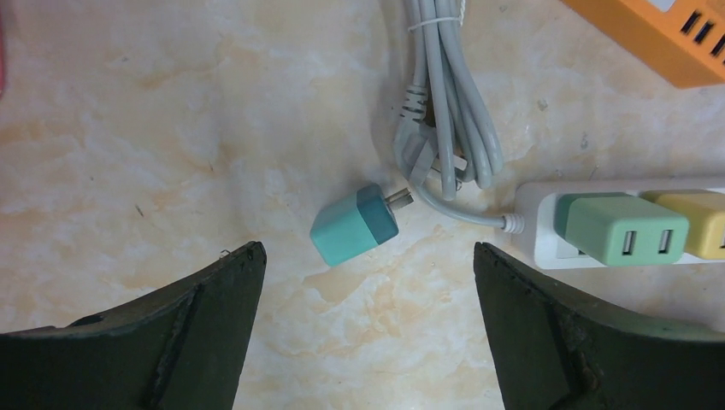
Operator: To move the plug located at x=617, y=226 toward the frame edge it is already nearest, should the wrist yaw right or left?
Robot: left
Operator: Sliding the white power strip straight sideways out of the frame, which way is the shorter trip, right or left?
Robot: right
